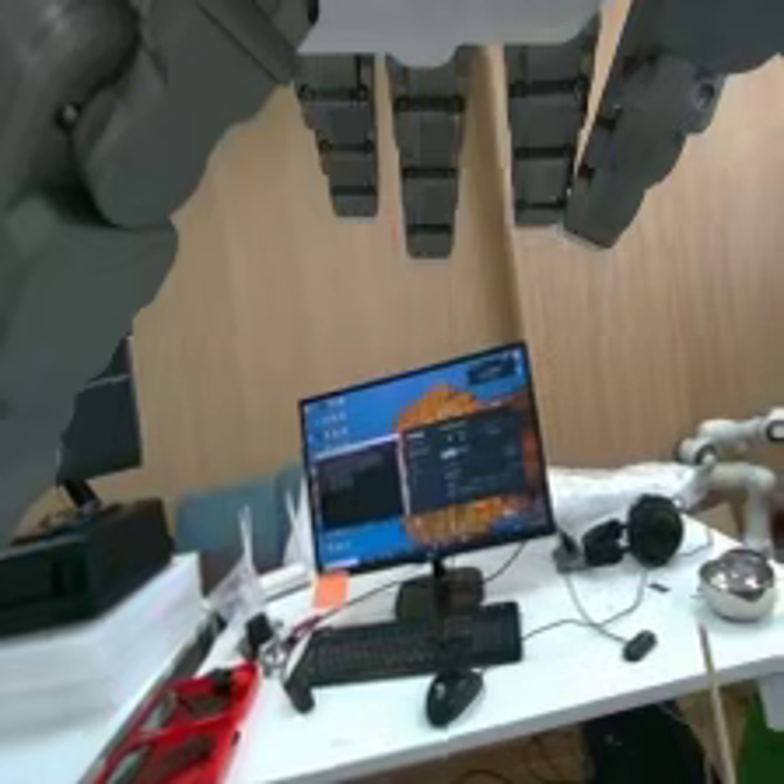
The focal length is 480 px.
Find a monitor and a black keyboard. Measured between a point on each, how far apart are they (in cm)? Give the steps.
Monitor: at (439, 460), depth ≈ 109.4 cm
Black keyboard: at (488, 635), depth ≈ 89.2 cm
Gap in the image plane ≈ 23.6 cm
Depth gap = 109.4 − 89.2 = 20.2 cm
Straight-line distance = √(gap in the image plane² + depth gap²) = √(23.6² + 20.2²) = 31.1 cm
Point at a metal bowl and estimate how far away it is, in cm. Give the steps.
Pixel: (740, 582)
Opposite edges: (738, 551), (738, 617)
Size in the image = 617 − 551 = 66 px
Actual size ≈ 10.6 cm
Depth = focal length × actual size ÷ size in the image = 480 × 10.6 ÷ 66 = 77.1 cm
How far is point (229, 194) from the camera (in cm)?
290.2
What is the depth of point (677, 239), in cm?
271.9
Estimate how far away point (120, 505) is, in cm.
122.8
